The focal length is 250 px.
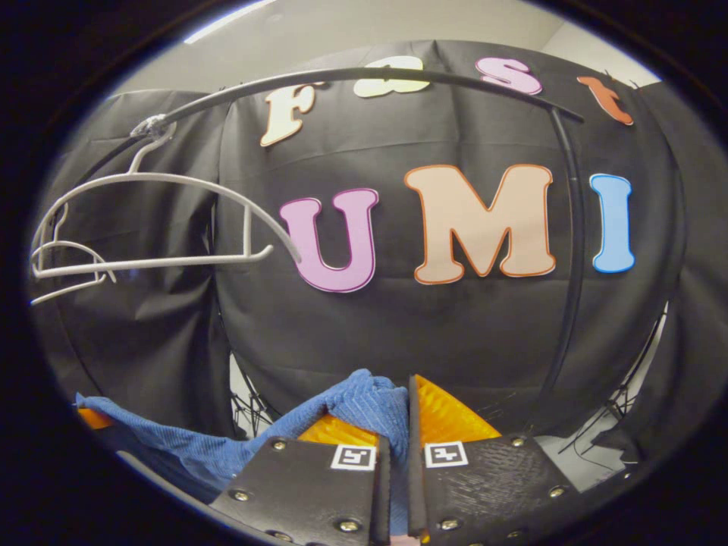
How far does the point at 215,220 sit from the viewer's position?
75.2cm

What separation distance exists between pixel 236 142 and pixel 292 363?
0.902 meters

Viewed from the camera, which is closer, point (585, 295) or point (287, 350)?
point (585, 295)

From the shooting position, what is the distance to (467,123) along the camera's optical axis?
0.448 meters

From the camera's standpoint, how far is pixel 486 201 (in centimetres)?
47.2

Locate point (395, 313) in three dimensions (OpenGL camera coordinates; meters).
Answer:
(0.078, -0.116, -0.599)

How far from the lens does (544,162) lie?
39.6cm

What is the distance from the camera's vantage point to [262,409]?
0.806 metres

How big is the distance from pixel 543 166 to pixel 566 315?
43.8 centimetres

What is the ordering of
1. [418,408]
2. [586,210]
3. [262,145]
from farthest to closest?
[262,145] → [586,210] → [418,408]

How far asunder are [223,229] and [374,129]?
61.6cm

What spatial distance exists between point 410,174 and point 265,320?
0.638m

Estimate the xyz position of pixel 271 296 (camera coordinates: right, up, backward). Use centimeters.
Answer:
(-28.9, -8.1, -70.7)

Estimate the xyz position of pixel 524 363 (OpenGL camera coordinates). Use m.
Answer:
(0.435, -0.286, -0.515)

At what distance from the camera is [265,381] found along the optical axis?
0.754m

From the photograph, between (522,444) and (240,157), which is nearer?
(522,444)

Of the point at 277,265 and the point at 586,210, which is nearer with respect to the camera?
the point at 586,210

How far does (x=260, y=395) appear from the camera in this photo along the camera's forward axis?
78.9 centimetres

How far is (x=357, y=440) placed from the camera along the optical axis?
0.072 m

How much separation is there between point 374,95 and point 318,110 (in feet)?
0.578

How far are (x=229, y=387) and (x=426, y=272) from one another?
857 millimetres

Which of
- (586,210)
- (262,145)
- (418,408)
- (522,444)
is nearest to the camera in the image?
(522,444)

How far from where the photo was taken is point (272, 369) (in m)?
0.730
